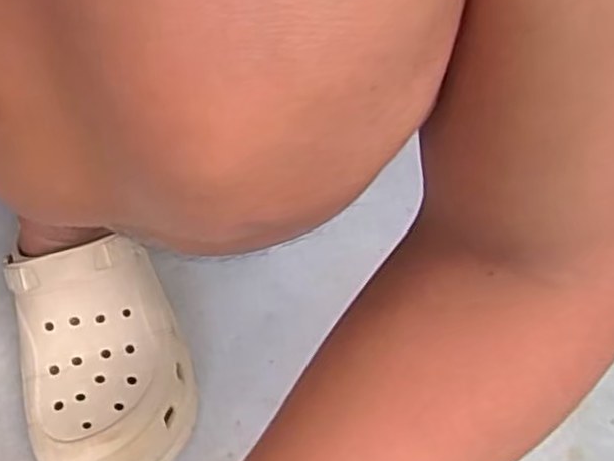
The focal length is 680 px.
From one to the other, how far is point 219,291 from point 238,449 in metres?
0.134

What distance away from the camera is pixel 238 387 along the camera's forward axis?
504mm

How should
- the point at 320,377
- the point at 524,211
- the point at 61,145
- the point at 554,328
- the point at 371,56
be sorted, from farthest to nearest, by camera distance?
the point at 320,377
the point at 554,328
the point at 524,211
the point at 61,145
the point at 371,56

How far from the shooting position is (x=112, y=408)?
425 millimetres

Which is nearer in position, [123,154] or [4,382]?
[123,154]

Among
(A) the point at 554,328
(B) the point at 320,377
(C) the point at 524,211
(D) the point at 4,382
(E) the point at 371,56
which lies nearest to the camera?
(E) the point at 371,56

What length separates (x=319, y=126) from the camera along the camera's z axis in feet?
0.474

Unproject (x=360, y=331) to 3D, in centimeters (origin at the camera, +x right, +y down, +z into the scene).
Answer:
(2.0, 4.0, 27.4)

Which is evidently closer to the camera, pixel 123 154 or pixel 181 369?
pixel 123 154

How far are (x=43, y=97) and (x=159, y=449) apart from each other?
1.075 feet

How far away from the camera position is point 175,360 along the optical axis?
0.469 meters

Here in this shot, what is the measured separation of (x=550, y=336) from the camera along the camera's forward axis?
24.4 centimetres

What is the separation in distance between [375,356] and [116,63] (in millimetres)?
162

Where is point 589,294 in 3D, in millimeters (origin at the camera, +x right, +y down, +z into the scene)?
(91, 22, 243)

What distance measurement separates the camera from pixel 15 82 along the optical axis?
0.156m

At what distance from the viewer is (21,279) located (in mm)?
440

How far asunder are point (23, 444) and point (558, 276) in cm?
38.0

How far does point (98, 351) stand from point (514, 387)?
292mm

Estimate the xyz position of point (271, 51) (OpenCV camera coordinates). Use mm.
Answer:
(-7, -33, 127)

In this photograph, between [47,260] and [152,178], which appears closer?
[152,178]

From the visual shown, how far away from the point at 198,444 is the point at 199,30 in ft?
1.334

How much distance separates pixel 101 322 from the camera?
452mm

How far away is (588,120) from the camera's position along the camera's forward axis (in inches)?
6.86
